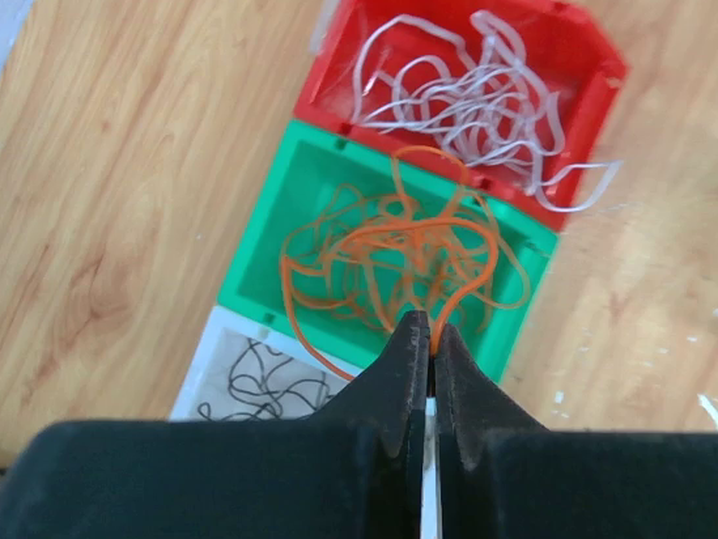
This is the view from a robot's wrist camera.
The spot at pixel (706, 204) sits 36 cm from the camera.
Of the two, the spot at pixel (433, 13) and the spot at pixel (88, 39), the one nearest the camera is the spot at pixel (433, 13).
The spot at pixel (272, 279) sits 38 cm from the camera.
